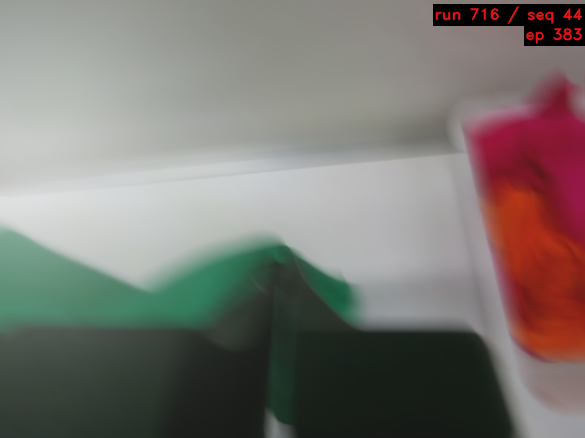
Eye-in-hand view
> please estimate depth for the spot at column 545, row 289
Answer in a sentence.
From the viewpoint of this photo, the spot at column 545, row 289 is 37.6 cm away.
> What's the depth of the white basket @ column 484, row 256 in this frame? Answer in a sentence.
The white basket @ column 484, row 256 appears at a camera distance of 38.1 cm.
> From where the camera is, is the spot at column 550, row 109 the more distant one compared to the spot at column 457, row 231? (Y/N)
N
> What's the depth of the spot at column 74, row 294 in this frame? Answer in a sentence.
From where the picture was taken, the spot at column 74, row 294 is about 30.4 cm away.
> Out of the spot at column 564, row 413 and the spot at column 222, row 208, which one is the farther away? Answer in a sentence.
Between the spot at column 564, row 413 and the spot at column 222, row 208, the one lying at greater depth is the spot at column 222, row 208.
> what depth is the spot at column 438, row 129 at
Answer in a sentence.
Relative to the camera, the spot at column 438, row 129 sits at a depth of 55.8 cm.
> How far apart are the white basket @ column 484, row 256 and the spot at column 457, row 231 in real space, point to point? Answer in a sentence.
The distance of the white basket @ column 484, row 256 from the spot at column 457, row 231 is about 12.7 cm.
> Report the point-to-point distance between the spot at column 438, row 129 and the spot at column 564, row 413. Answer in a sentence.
The actual distance between the spot at column 438, row 129 and the spot at column 564, row 413 is close to 39.5 cm.
